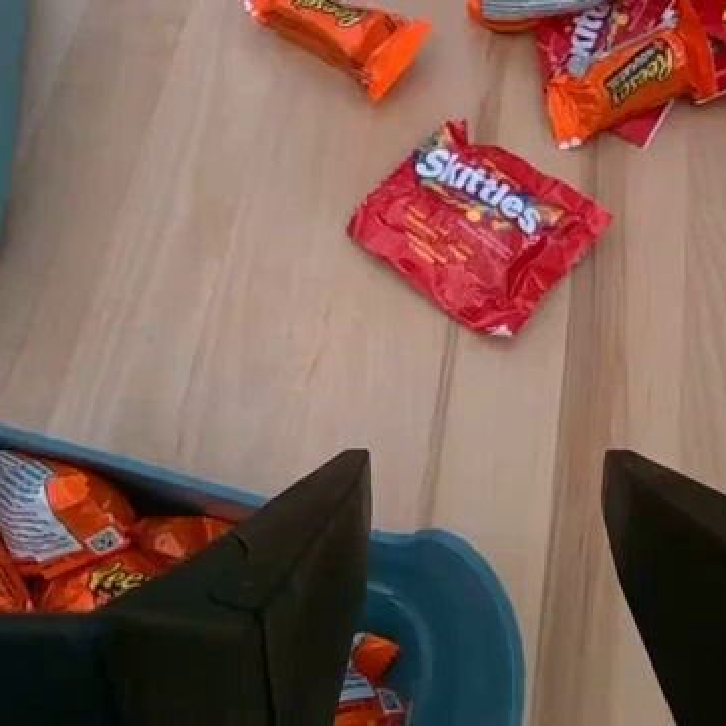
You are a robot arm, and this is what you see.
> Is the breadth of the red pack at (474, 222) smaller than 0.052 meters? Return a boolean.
false
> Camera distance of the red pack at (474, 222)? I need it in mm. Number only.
263
